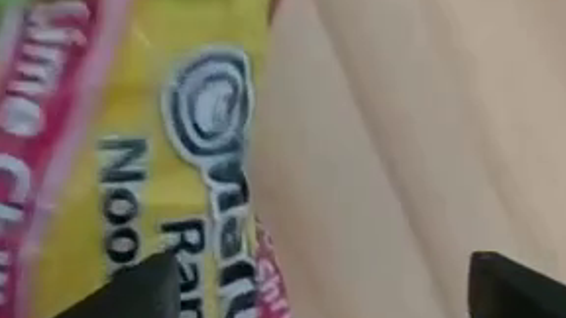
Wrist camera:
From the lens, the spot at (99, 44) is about 4.6 inches away.
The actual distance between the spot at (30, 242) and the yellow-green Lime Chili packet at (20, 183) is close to 0.4 inches.
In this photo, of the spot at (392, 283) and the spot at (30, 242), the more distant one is the spot at (392, 283).
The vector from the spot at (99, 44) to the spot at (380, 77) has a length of 3.3 inches.
